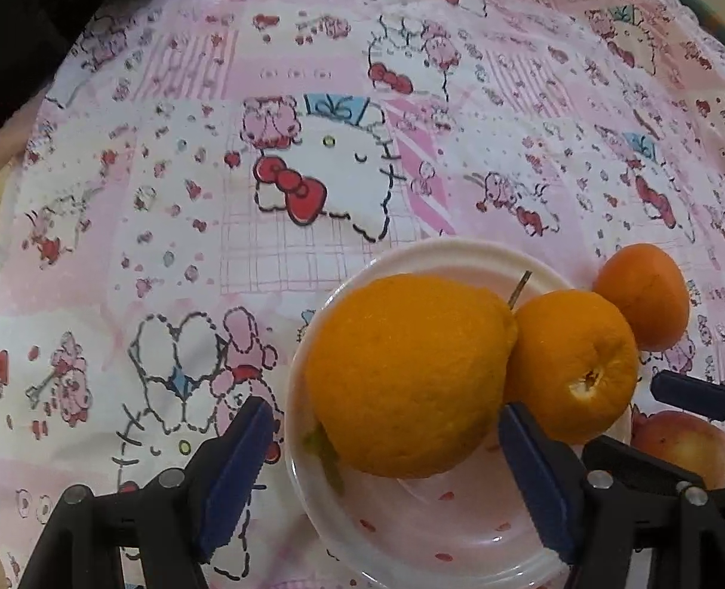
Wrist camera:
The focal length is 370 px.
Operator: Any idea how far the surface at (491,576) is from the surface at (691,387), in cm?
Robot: approx. 14.8 centimeters
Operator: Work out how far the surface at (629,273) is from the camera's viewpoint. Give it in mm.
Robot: approx. 194 millimeters
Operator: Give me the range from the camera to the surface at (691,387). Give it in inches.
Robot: approx. 5.3 inches
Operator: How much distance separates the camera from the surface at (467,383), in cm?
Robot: approx. 11.7 centimeters
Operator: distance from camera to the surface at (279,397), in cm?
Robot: approx. 17.7 centimeters
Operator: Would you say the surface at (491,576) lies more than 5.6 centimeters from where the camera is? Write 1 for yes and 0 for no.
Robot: 1
